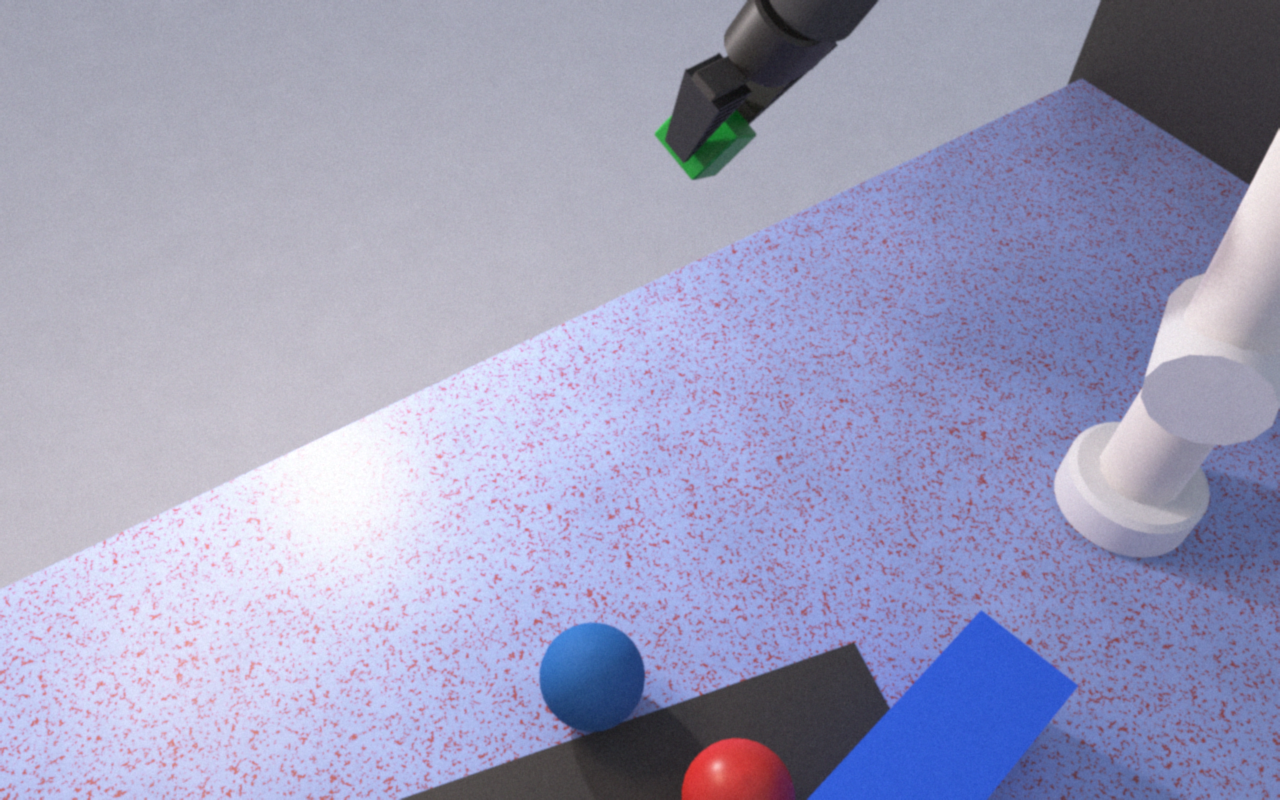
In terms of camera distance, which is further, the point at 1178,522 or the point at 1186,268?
the point at 1186,268

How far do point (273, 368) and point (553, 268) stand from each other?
44.6 centimetres

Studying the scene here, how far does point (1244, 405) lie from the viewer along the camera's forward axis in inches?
21.75

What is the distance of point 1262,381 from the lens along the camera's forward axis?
0.537 m

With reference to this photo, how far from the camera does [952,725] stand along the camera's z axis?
1.720ft

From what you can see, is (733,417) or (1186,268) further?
(1186,268)

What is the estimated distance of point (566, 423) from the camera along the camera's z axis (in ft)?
2.360

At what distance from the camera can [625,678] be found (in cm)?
55.3

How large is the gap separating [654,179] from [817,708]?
1348mm

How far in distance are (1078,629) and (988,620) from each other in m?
0.108

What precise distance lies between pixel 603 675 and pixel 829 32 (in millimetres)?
343

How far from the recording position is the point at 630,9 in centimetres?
215.9

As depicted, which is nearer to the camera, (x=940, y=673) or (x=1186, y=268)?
(x=940, y=673)

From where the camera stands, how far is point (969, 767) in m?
0.511

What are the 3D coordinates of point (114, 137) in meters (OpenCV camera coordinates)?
(-0.909, -0.454, 1.854)

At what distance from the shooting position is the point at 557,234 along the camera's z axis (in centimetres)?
173.2

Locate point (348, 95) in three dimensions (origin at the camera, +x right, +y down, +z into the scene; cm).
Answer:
(-53.0, -55.4, 195.0)
